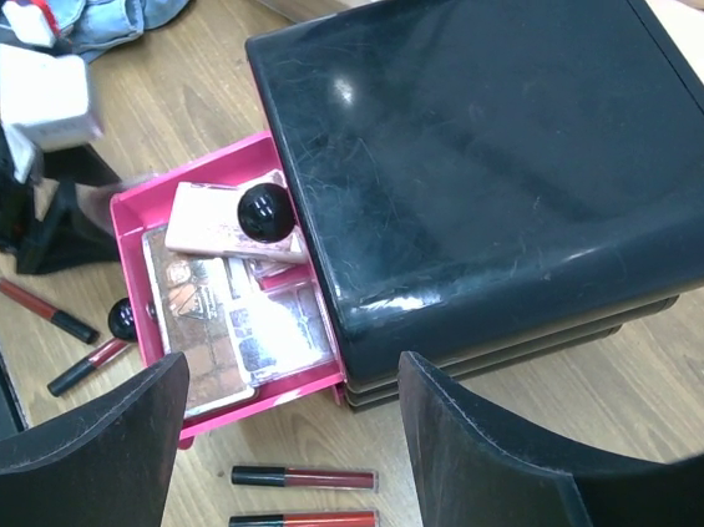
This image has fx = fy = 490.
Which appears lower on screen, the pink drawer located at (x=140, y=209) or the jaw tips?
In the shot, the jaw tips appear lower than the pink drawer located at (x=140, y=209).
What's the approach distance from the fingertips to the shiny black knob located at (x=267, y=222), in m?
Estimated 0.104 m.
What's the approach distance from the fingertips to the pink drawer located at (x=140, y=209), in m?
Estimated 0.190 m.
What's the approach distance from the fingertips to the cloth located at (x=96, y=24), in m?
Estimated 0.404 m.
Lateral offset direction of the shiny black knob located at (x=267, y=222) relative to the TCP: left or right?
left
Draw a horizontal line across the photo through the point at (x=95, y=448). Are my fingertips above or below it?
In the photo, the fingertips are above the point at (x=95, y=448).
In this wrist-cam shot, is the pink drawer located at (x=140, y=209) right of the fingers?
no
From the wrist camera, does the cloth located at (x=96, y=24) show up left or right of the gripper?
The answer is left.
